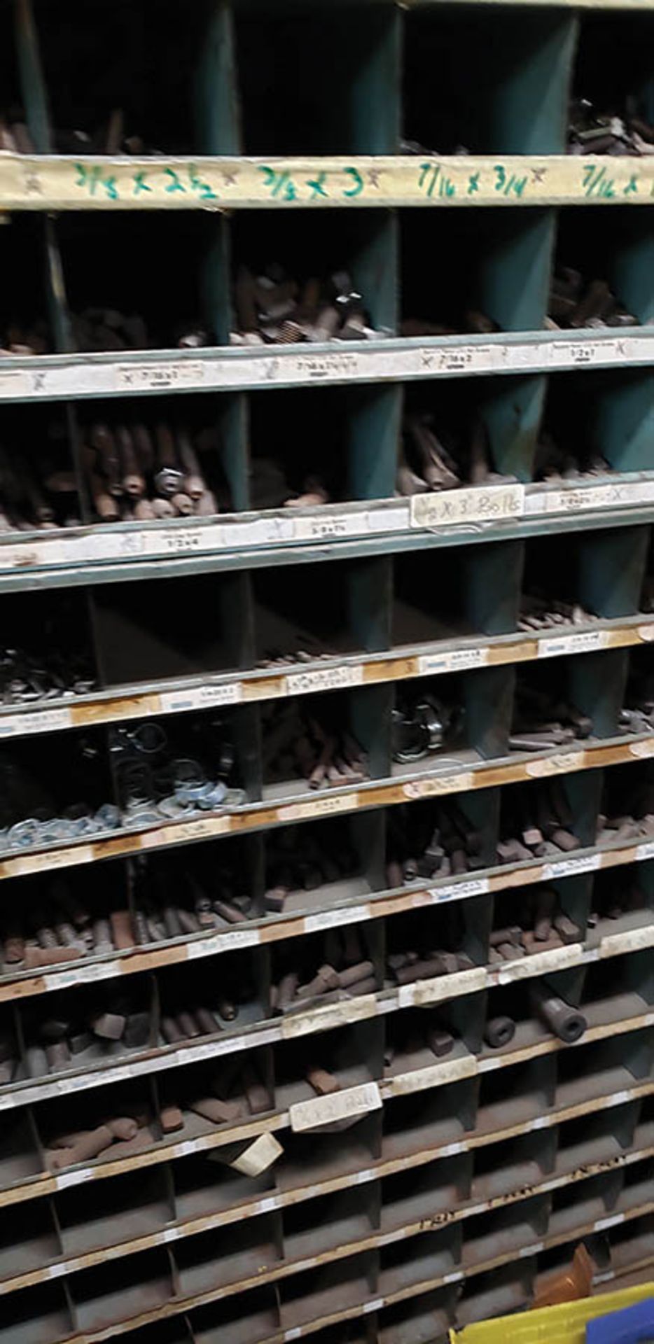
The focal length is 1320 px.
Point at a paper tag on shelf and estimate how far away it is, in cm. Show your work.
Position in the image: (467, 505)
Edges: (411, 512), (524, 499)
Apparent span = √((524 − 411)² + (512 − 499)²) = 114 px
Physical span ≈ 8.0 cm
Depth = focal length × physical span ÷ apparent span = 1320 × 8.0 ÷ 114 = 92.6 cm
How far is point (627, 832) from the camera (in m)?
1.138
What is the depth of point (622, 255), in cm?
98.1
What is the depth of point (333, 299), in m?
0.929
